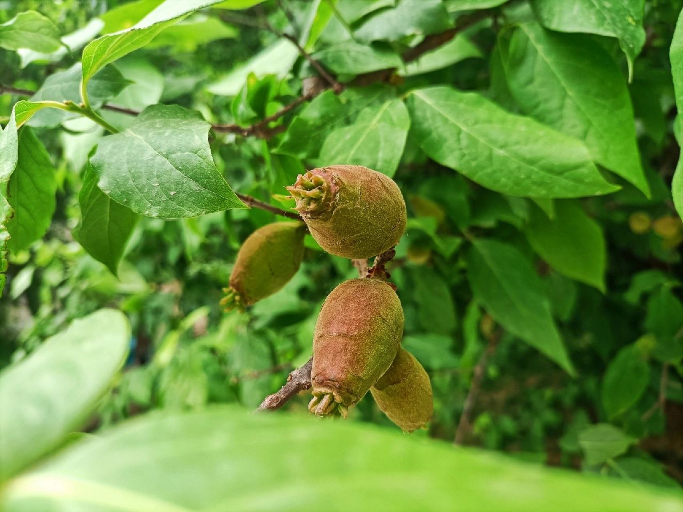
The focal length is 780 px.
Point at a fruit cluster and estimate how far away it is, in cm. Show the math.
Position in the image: (354, 302)
Edges: (307, 173), (403, 429)
Size in the image = sqrt((403 - 307)^2 + (429 - 173)^2) = 273 px
True size ≈ 6.7 cm
Distance from the camera = focal length * true size / size in the image = 780 * 6.7 / 273 = 19.1 cm
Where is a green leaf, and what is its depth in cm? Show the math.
Position in the image: (500, 146)
Edges: (407, 105), (617, 189)
Size in the image = sqrt((617 - 407)^2 + (189 - 105)^2) = 226 px
True size ≈ 6.6 cm
Distance from the camera = focal length * true size / size in the image = 780 * 6.6 / 226 = 22.8 cm
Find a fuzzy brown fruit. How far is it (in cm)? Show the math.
Position in the image: (354, 343)
Edges: (323, 414), (378, 279)
Size in the image = sqrt((378 - 323)^2 + (414 - 279)^2) = 146 px
True size ≈ 3.4 cm
Distance from the camera = focal length * true size / size in the image = 780 * 3.4 / 146 = 18.2 cm
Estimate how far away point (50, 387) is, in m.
0.131
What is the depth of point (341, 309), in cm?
18.7
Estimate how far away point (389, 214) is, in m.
0.196
